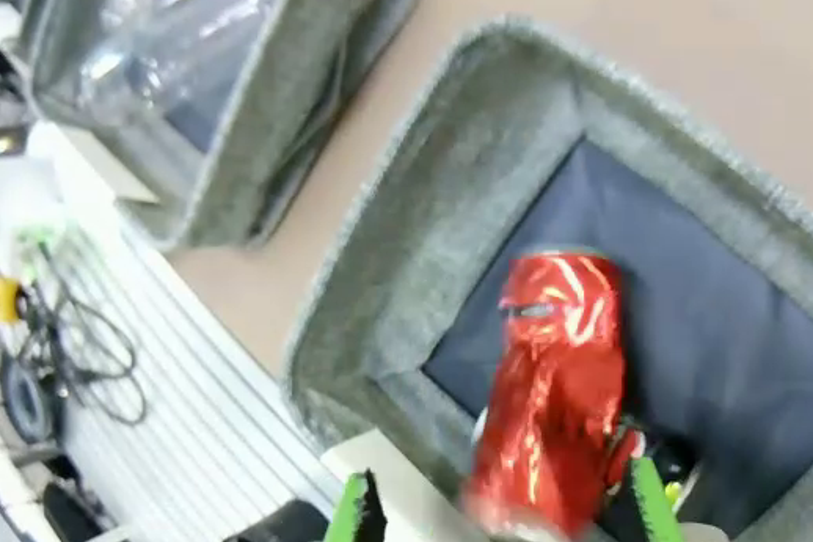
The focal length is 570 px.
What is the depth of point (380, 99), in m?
0.325
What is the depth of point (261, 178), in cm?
31.7
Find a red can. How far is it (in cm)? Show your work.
Pixel: (550, 393)
Edge pixels: (541, 530), (591, 254)
Span in the image = √((591 − 541)² + (530 − 254)²) = 280 px
Real span ≈ 12.2 cm
Distance = focal length × real span / span in the image = 570 × 12.2 / 280 = 24.8 cm
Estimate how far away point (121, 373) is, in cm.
66.2
